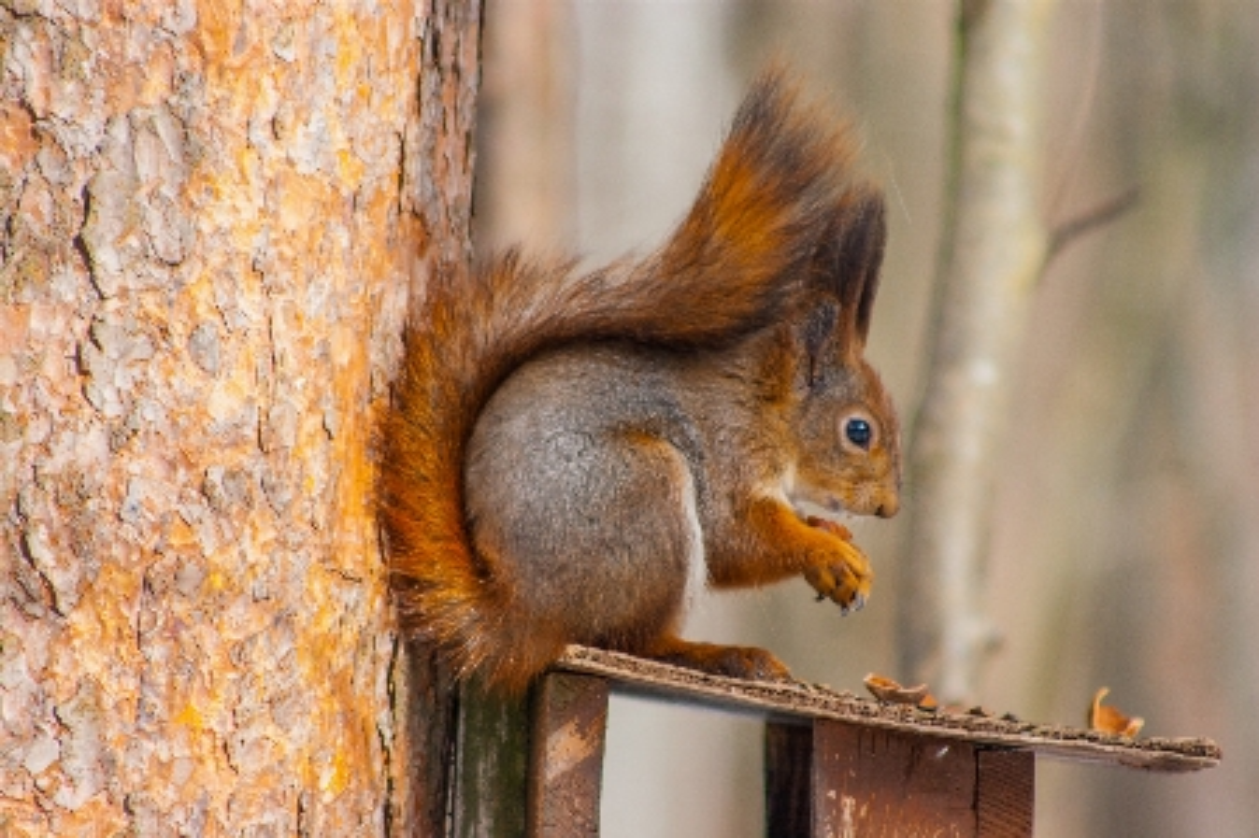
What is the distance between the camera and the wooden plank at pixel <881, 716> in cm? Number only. 76.4
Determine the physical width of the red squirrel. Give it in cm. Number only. 16.7
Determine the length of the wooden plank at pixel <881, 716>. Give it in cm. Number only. 21.1
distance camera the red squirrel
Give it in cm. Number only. 83.4
